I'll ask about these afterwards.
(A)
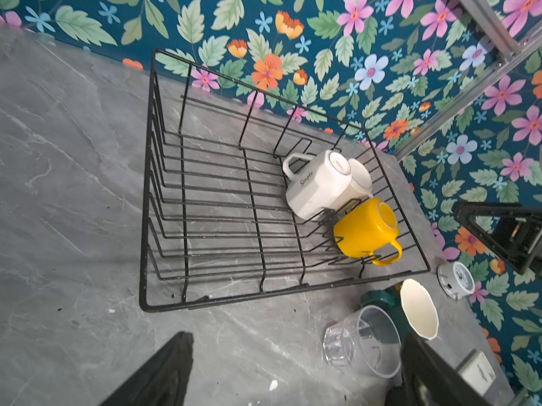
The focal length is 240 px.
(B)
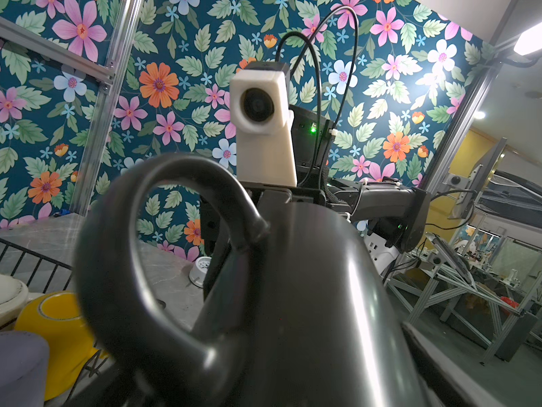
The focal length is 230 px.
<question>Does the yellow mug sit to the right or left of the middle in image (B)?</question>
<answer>left</answer>
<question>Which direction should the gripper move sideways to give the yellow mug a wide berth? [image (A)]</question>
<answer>left</answer>
